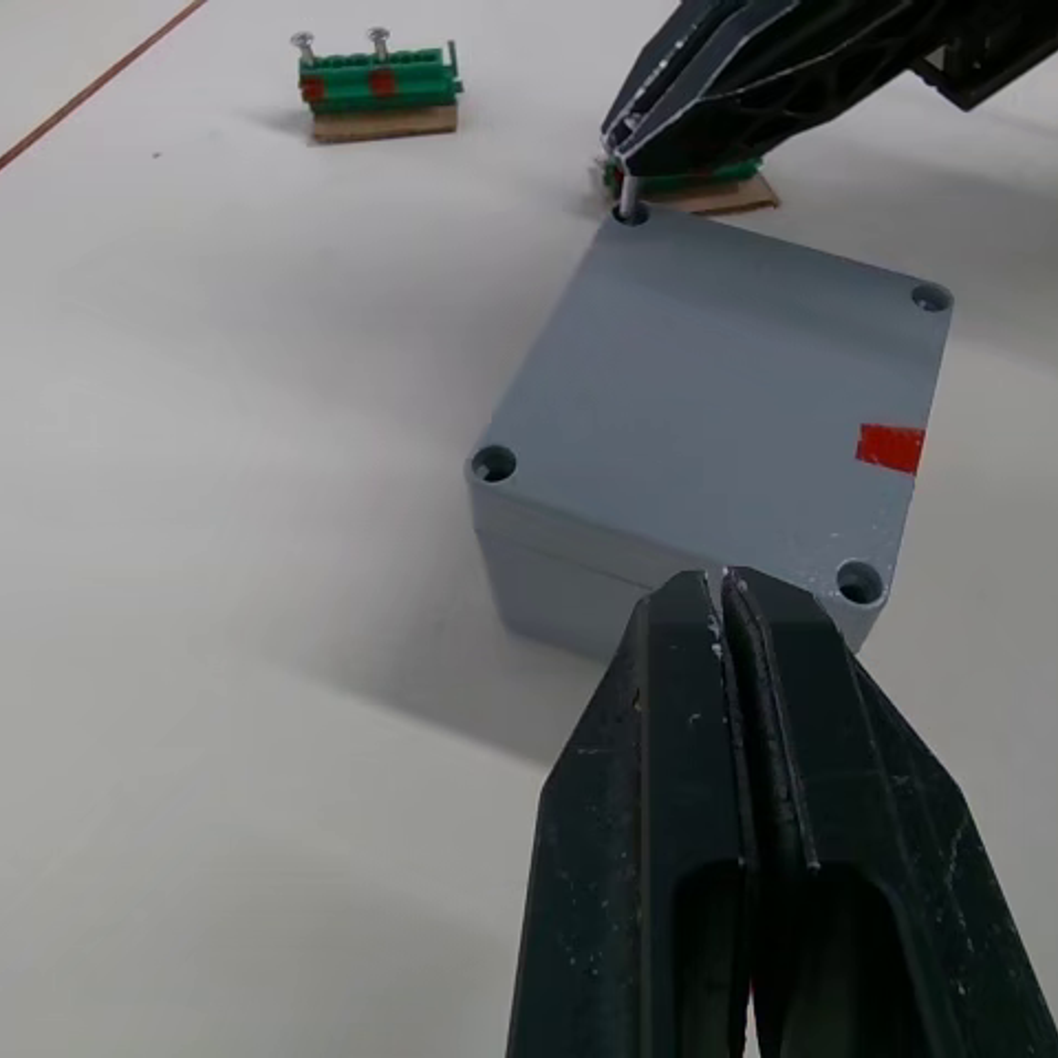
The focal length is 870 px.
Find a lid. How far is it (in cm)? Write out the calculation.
Pixel: (721, 366)
Endpoints: (528, 361), (913, 467)
Size in pixels = √((913 − 528)² + (467 − 361)²) = 399 px
True size ≈ 6.7 cm
Depth = focal length × true size / size in pixels = 870 × 6.7 / 399 = 14.6 cm
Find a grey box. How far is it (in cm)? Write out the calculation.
Pixel: (589, 594)
Endpoints: (501, 399), (908, 506)
Size in pixels = √((908 − 501)² + (506 − 399)²) = 421 px
True size ≈ 6.9 cm
Depth = focal length × true size / size in pixels = 870 × 6.9 / 421 = 14.3 cm
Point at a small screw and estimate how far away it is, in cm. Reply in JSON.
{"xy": [631, 203], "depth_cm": 16.6}
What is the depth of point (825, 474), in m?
0.141
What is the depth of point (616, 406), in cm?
14.7
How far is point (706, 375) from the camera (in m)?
0.151
